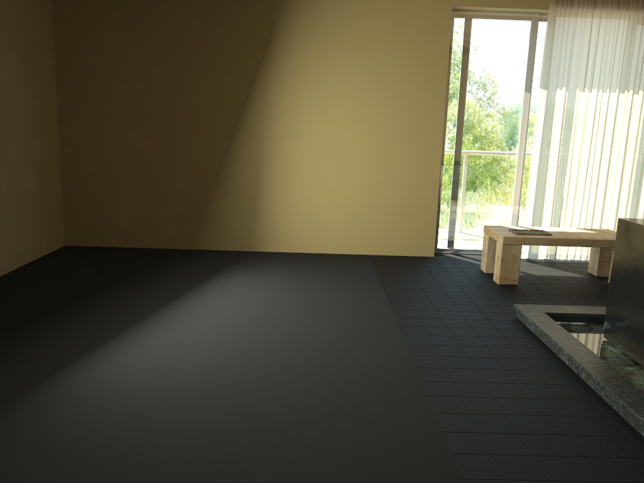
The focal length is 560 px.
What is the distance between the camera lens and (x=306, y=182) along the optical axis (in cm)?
529

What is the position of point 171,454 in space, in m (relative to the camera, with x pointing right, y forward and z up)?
(-0.56, 2.07, -0.82)

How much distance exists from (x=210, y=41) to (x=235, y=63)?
11.2 inches

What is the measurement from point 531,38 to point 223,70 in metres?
2.88

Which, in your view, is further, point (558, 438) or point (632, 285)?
point (632, 285)

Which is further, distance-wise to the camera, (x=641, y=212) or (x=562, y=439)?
(x=641, y=212)

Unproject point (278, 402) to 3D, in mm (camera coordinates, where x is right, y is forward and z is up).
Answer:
(-191, 2477, -754)

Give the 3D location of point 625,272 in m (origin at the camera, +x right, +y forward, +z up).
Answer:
(1.71, 3.13, -0.22)

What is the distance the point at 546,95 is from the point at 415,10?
4.70 feet

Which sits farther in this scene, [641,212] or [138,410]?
[641,212]

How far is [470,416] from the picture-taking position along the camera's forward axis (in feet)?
7.91

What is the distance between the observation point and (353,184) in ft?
17.4

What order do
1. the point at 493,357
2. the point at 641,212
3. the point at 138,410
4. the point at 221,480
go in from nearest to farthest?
the point at 221,480, the point at 138,410, the point at 493,357, the point at 641,212

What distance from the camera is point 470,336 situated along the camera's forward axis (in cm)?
336

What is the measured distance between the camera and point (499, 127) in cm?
538

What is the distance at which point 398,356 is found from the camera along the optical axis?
3.02m

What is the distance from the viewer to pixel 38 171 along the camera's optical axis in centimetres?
482

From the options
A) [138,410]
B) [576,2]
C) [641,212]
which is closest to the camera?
[138,410]

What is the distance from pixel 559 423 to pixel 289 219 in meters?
3.39

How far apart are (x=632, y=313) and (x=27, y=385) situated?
122 inches

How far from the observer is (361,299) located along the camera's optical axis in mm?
4021

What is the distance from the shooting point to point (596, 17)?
5.01m

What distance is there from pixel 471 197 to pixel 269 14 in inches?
101
